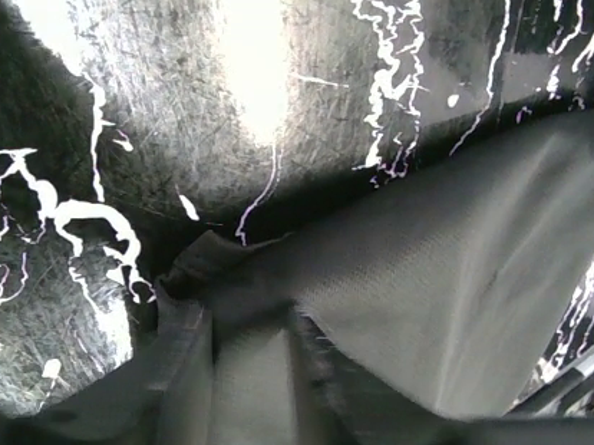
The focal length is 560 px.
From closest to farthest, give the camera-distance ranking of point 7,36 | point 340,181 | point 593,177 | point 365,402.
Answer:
point 365,402 → point 7,36 → point 340,181 → point 593,177

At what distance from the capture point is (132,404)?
0.079 meters

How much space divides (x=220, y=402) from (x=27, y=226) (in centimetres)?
7.1

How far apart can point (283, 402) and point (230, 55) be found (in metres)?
0.103

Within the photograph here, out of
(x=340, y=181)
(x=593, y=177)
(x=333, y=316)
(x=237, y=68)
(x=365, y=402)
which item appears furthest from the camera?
(x=593, y=177)

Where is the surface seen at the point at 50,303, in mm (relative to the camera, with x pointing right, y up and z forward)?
(-65, -21, 142)

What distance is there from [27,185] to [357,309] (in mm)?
99

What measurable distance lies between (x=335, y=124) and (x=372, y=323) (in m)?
0.064

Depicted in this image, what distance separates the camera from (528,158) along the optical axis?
0.215m

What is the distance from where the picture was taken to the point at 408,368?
0.210 metres

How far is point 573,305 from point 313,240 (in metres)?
0.293

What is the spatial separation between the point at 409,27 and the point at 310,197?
0.059 metres

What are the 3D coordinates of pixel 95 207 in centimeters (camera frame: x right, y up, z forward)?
(-5.0, 0.4, 13.6)

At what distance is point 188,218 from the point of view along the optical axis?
156 mm

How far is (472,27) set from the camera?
7.42 inches

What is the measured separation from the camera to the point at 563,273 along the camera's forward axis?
0.907 feet

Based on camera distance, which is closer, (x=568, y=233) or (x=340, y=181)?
(x=340, y=181)

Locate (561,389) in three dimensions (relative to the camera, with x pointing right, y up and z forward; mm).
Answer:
(229, -145, 494)

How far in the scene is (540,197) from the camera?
0.228 metres

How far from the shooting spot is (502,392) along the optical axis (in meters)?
0.313

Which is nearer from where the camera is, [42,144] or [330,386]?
[330,386]

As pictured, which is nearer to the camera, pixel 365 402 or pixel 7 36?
pixel 365 402

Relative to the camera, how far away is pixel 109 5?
0.116 m
